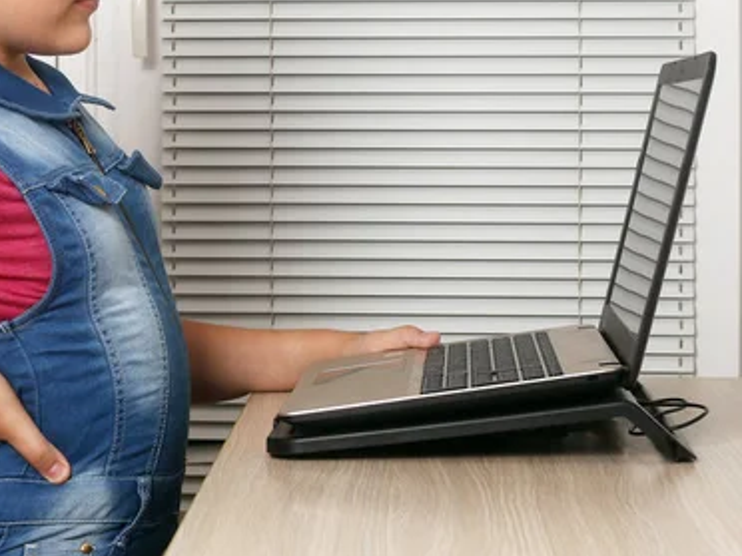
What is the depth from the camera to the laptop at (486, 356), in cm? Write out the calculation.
Opposite edges: (285, 423), (715, 54)
Actual span across the line of sight ~ 42.9 cm
Span in pixels = sqrt((715 - 285)**2 + (423 - 54)**2) = 567 px
Focal length ~ 1630 px
Depth = focal length * actual span / span in pixels = 1630 * 42.9 / 567 = 123.3 cm
